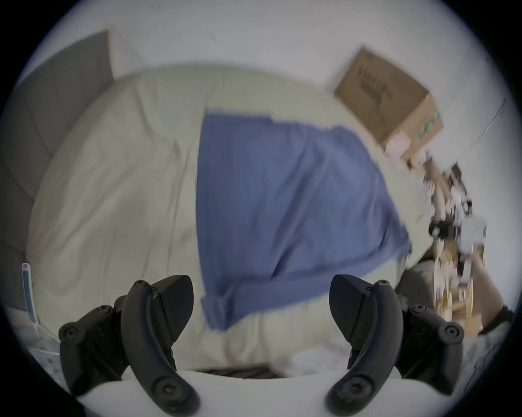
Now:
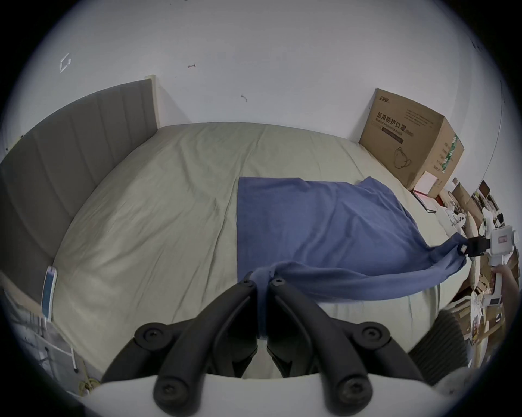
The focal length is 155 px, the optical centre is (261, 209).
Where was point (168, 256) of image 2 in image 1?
[129, 210]
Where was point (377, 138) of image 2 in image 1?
[354, 91]
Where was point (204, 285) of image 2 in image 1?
[170, 235]
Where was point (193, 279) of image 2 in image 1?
[158, 231]
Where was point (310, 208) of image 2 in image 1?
[280, 147]
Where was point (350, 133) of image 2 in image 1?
[327, 81]
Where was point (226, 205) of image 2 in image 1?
[188, 145]
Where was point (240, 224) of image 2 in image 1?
[204, 164]
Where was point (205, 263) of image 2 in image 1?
[169, 210]
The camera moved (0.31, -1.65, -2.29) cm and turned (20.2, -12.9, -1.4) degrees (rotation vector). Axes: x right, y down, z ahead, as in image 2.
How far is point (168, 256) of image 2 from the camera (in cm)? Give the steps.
In image 1: (129, 210)
Lens distortion: too large to triangulate
Depth ≈ 25.3 cm
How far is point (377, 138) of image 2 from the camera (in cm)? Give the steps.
In image 1: (354, 91)
Lens distortion: too large to triangulate
Depth ≈ 82.4 cm
